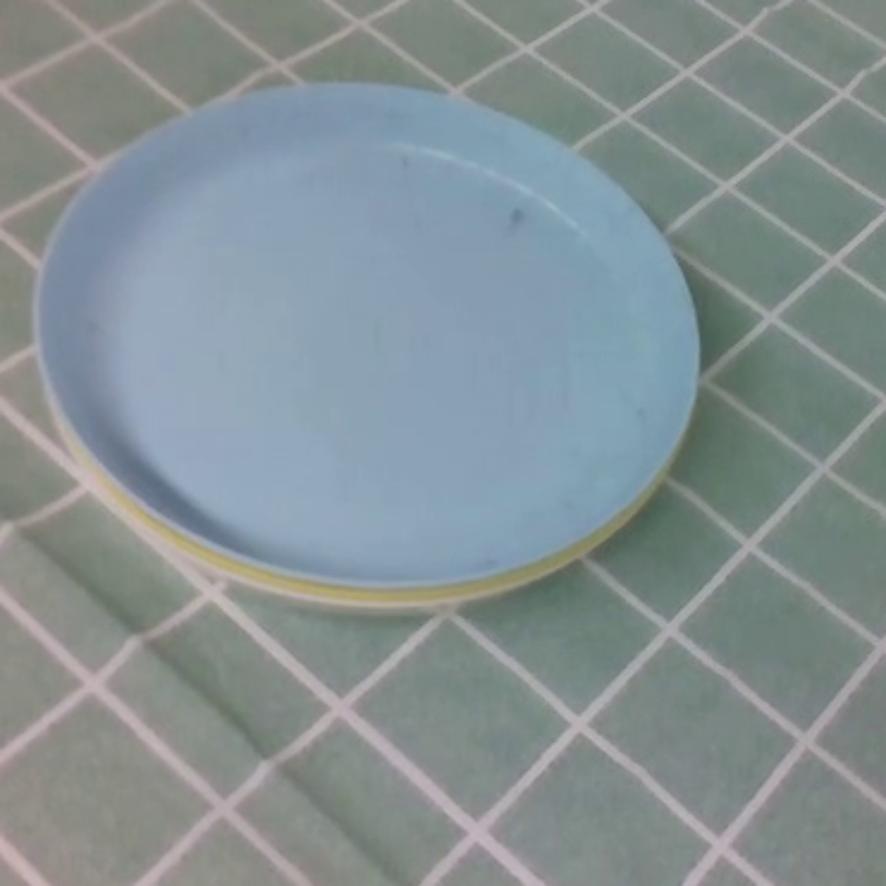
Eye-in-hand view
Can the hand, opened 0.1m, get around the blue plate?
No.
